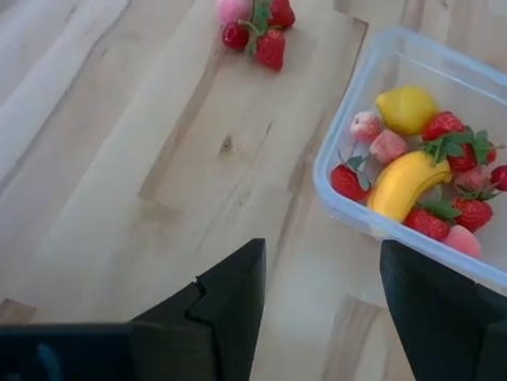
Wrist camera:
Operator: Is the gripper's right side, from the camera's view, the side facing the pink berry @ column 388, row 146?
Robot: yes
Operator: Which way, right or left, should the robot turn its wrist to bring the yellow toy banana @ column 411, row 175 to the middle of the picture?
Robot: right
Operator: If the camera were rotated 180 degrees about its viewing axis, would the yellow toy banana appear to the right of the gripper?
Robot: no
